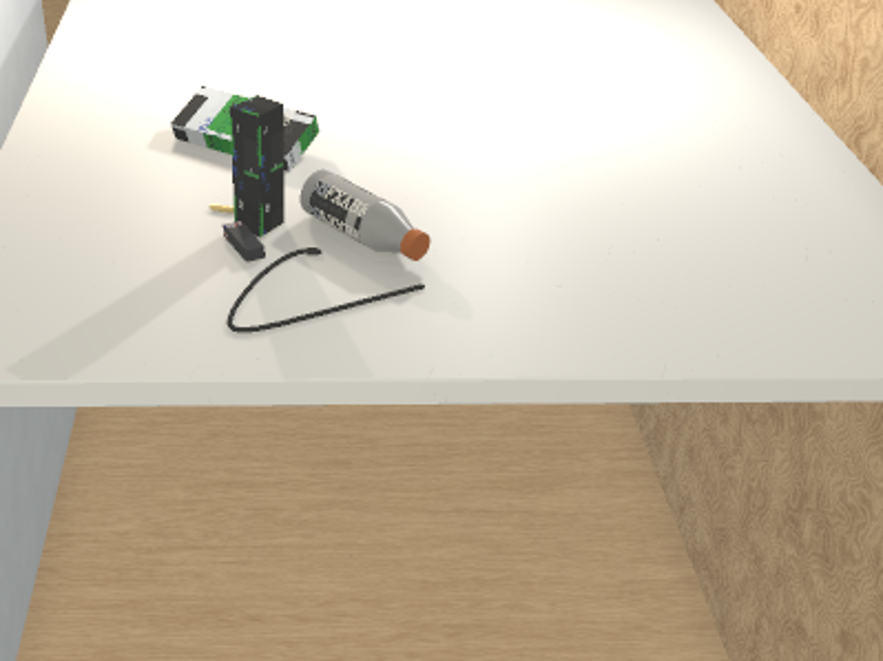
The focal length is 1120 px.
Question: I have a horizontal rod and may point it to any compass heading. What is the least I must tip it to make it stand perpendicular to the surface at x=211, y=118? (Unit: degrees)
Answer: 70 deg

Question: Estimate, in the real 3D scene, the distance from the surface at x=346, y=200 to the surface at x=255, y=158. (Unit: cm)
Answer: 10.3 cm

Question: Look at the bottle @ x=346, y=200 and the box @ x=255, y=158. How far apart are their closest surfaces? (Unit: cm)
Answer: 1.8 cm

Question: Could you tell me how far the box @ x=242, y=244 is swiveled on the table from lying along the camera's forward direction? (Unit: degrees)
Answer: 35 deg

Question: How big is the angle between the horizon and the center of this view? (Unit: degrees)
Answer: 35 deg

